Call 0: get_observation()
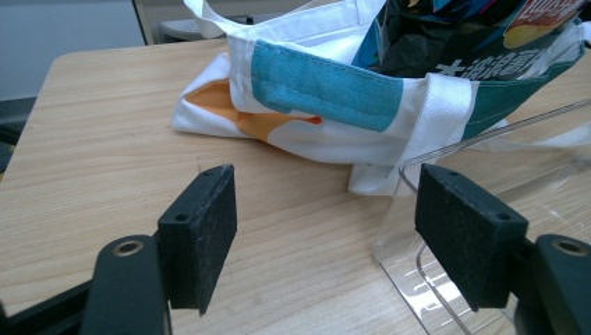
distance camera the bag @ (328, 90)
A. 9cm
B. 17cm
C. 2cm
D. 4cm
B. 17cm

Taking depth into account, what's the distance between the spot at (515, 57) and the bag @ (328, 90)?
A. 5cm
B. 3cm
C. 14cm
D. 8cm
C. 14cm

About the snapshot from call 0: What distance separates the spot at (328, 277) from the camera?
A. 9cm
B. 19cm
B. 19cm

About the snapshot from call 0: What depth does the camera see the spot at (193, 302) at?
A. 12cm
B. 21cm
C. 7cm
C. 7cm

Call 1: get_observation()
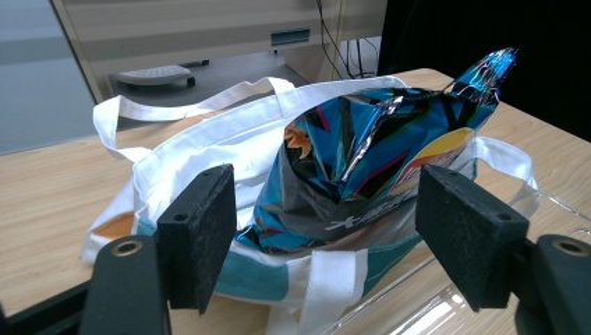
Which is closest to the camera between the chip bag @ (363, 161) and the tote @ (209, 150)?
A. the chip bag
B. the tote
A. the chip bag

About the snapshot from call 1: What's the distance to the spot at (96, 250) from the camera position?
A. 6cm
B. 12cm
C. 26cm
C. 26cm

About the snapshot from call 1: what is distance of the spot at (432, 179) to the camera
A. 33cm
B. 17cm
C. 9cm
C. 9cm

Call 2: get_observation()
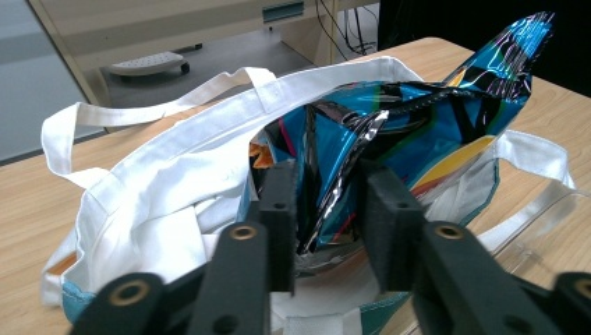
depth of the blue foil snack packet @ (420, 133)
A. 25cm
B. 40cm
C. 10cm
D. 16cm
C. 10cm

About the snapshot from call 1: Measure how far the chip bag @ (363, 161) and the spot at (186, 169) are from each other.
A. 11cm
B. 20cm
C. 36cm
B. 20cm

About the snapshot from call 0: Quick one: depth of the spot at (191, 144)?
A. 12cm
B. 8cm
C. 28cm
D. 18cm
C. 28cm

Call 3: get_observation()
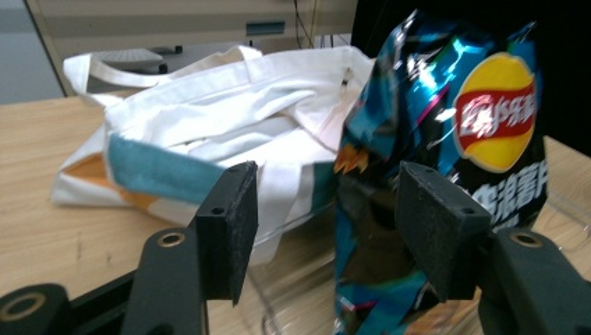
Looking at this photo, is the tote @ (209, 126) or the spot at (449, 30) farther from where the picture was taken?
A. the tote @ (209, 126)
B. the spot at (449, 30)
A. the tote @ (209, 126)

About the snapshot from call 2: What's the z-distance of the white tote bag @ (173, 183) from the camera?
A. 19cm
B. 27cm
B. 27cm

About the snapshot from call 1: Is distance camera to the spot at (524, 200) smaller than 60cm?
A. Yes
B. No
A. Yes

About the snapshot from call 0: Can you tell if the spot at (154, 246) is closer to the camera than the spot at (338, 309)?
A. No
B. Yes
B. Yes

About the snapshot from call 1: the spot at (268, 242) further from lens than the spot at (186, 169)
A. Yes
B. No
B. No

